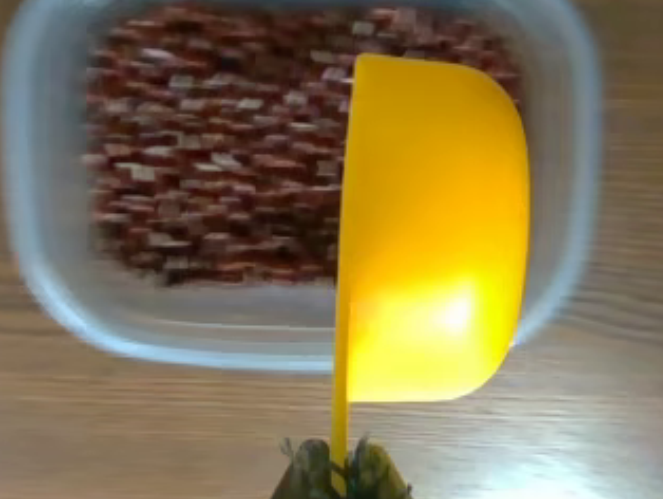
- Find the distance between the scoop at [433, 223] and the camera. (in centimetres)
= 10.1
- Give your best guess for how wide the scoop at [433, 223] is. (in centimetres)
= 2.9
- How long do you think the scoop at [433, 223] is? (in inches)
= 2.2
